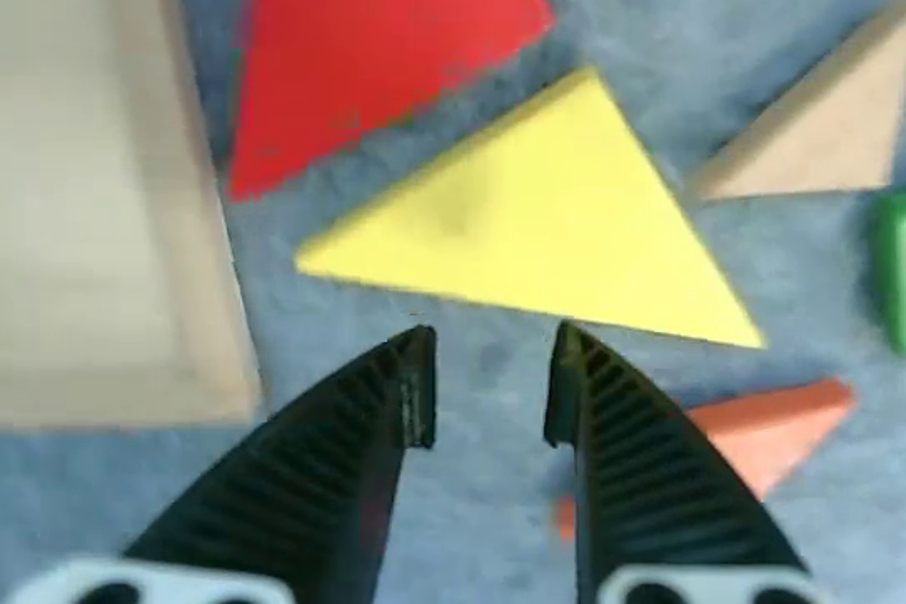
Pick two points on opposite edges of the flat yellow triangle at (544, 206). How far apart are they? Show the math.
Actual size ≈ 4.8 cm
Endpoints: (527, 310), (566, 76)
Apparent size = √((566 - 527)² + (310 - 76)²) = 237 px
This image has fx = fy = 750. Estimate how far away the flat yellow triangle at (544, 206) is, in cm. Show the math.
Depth = focal length × actual size / apparent size = 750 × 4.8 / 237 = 15.2 cm
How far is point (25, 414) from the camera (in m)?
0.164
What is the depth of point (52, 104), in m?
0.141
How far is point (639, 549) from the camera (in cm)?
8.0
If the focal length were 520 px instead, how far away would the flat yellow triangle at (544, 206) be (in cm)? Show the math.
Depth = focal length × actual size / apparent size = 520 × 4.8 / 237 = 10.5 cm
